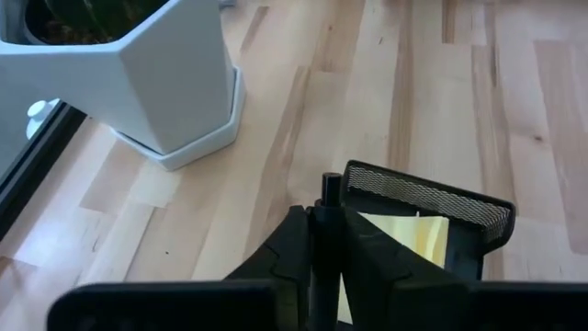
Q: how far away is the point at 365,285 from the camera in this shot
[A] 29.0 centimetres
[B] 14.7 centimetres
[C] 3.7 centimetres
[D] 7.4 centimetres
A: D
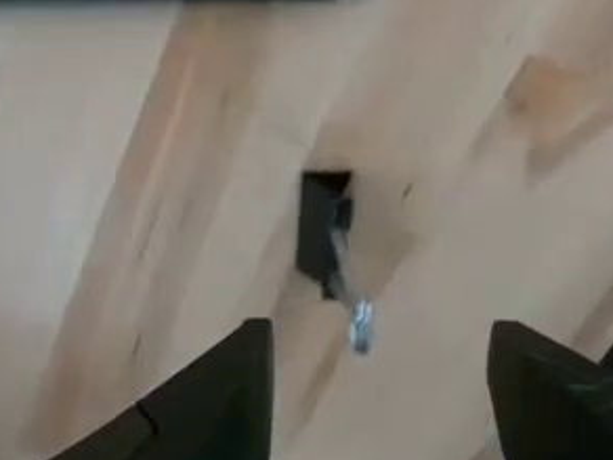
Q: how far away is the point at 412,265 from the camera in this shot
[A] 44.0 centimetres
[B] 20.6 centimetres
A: B
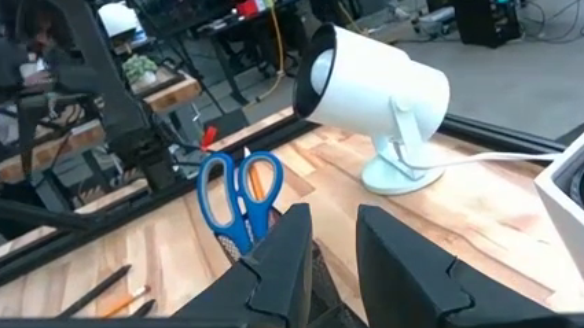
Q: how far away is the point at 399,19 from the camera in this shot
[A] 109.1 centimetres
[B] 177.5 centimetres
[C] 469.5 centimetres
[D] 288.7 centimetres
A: C
